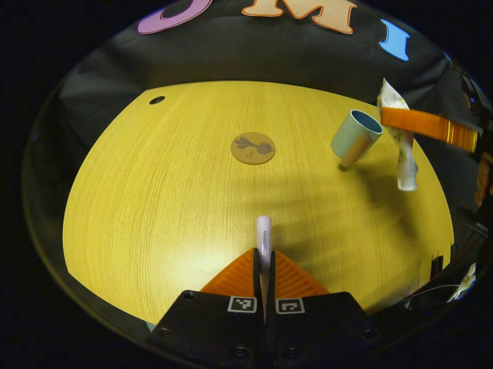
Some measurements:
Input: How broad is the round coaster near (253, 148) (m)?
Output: It's about 0.080m across.
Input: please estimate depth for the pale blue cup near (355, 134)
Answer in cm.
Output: It's about 24.1cm away.
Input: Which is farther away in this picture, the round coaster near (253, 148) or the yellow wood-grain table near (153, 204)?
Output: The round coaster is more distant.
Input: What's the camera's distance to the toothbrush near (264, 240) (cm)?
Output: Maybe 14.1cm.
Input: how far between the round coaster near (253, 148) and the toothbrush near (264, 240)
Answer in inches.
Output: About 7.7in apart.
